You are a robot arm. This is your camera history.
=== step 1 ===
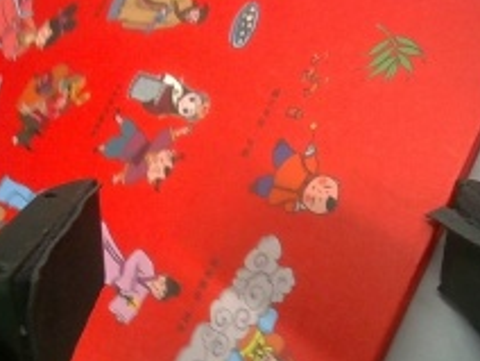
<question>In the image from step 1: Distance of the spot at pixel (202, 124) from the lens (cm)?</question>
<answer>12.9 centimetres</answer>
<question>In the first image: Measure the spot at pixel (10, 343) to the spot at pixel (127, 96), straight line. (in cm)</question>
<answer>10.3 centimetres</answer>
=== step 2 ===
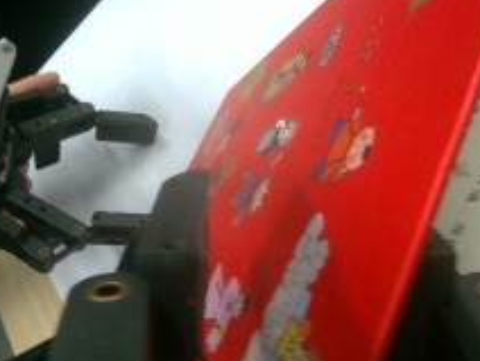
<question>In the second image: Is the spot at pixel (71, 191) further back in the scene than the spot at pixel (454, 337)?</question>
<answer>Yes</answer>
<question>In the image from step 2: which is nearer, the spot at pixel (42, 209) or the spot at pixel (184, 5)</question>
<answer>The spot at pixel (42, 209)</answer>
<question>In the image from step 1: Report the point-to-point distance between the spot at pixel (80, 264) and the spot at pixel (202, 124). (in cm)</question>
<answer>5.7 centimetres</answer>
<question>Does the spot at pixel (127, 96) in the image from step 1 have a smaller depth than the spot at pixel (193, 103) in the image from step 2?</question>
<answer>Yes</answer>
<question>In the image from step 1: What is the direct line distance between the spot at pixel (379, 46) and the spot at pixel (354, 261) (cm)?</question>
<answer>4.6 centimetres</answer>
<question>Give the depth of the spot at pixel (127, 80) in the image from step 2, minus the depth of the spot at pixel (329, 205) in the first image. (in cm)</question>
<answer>28.9 centimetres</answer>
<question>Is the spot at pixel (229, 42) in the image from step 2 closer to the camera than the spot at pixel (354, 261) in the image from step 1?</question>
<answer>No</answer>
